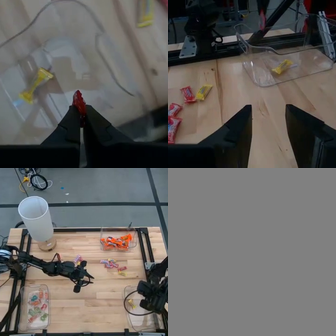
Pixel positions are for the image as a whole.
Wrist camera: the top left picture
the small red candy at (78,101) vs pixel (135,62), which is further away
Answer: pixel (135,62)
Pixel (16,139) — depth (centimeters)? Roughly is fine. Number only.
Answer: 25
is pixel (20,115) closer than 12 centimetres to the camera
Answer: Nope.
